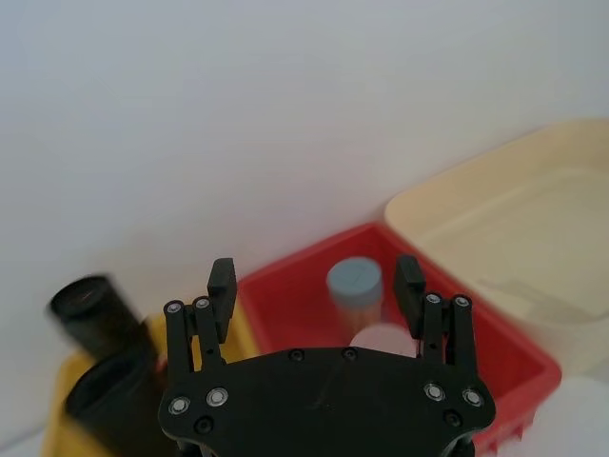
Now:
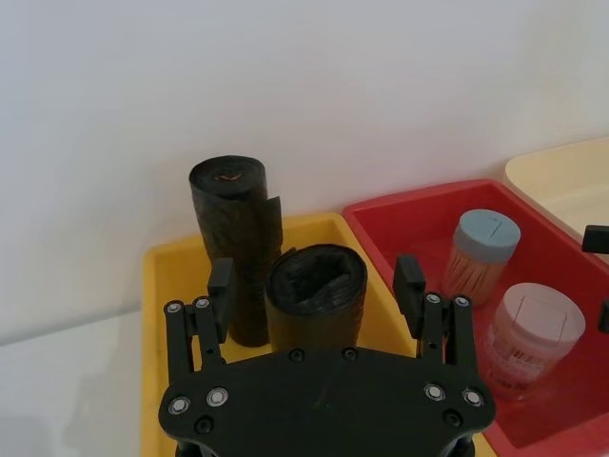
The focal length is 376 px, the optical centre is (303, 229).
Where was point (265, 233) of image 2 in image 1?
[118, 340]
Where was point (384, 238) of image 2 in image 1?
[287, 299]
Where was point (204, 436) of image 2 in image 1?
on the gripper
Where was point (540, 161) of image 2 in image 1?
[423, 191]
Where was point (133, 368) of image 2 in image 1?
out of view
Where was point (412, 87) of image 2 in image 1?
[258, 169]
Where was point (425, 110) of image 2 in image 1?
[281, 183]
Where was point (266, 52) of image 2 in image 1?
[104, 184]
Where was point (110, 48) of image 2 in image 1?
out of view
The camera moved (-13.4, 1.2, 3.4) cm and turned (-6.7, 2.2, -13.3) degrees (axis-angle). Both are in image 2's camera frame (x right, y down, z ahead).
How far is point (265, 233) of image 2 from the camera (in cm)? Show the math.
Same point in image 1: (118, 340)
Lens distortion: small
Without the rotation = (118, 340) rotated by (6.7, -2.2, 13.3) degrees = (88, 249)
Shift in x = 88 − 265 = -177 px
Pixels from centre = 88 − 303 = -215 px
Depth = (focal length × move right − pixels from centre × move ahead) / shift = (376 × (-13.4) − (-215) × 3.4) / (-177) = (-5038.4 − (-731)) / (-177) = -4307.4 / (-177) = 24.3 cm
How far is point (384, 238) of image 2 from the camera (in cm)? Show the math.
Same point in image 1: (287, 299)
Lens distortion: small
Without the rotation = (287, 299) rotated by (6.7, -2.2, 13.3) degrees = (262, 248)
Shift in x = 262 − 384 = -122 px
Pixels from centre = 262 − 303 = -41 px
Depth = (focal length × move right − pixels from centre × move ahead) / shift = (376 × (-13.4) − (-41) × 3.4) / (-122) = (-5038.4 − (-139.4)) / (-122) = -4899 / (-122) = 40.2 cm
